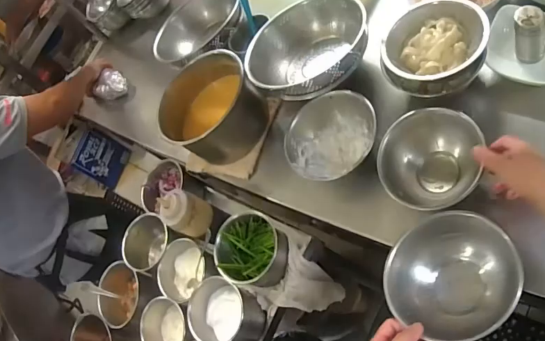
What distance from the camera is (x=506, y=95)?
633 mm

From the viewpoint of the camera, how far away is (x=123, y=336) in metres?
0.811

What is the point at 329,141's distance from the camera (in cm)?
72.0

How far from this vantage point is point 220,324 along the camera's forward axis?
0.752 metres

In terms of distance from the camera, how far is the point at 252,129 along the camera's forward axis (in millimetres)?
802

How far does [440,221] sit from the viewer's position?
490 millimetres

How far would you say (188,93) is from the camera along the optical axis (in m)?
0.841

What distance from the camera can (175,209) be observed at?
723mm

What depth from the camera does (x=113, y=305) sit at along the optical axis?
0.950 metres
